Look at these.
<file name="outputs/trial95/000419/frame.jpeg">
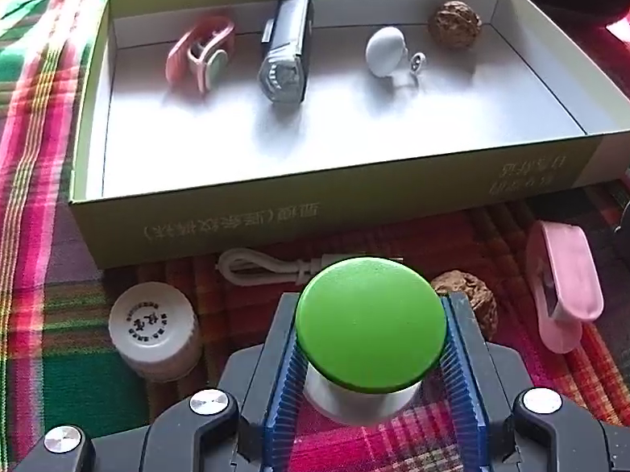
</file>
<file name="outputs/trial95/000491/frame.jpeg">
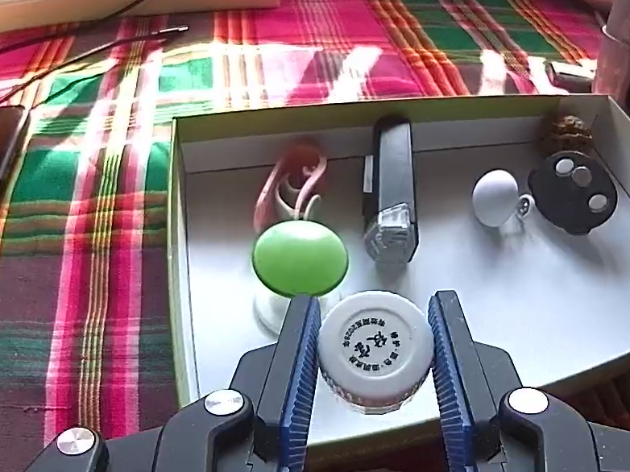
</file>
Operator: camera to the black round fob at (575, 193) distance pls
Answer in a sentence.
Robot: From the viewpoint of this photo, the black round fob at (575, 193) is 9.3 in away.
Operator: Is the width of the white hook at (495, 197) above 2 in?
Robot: no
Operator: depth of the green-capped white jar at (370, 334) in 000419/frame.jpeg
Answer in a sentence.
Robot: Along the camera's viewing axis, the green-capped white jar at (370, 334) in 000419/frame.jpeg is 4.0 in out.
